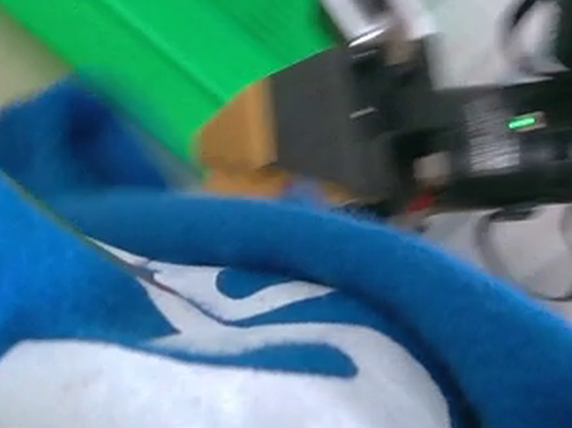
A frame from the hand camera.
Checking: how far is the spot at (486, 206) from my camera right now? -> 307 mm
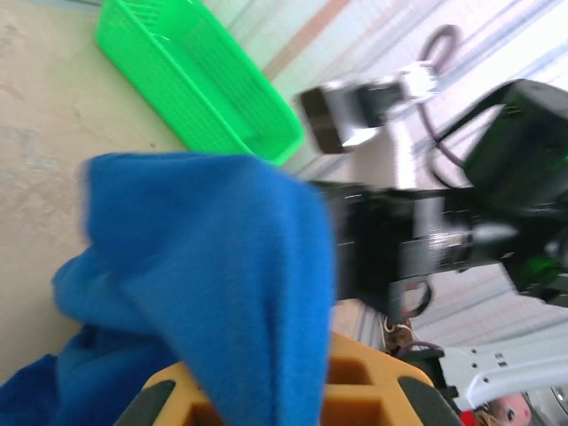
Checking: how far is the spot at (360, 256) from my camera right now? -> 188 mm
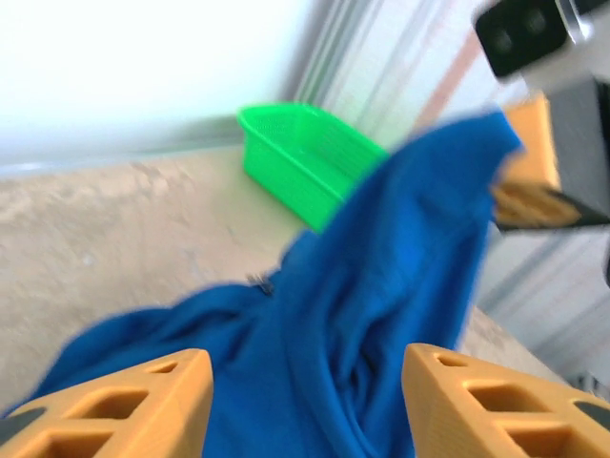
Checking: how far is the spot at (98, 400) from my camera right now? -> 70 mm
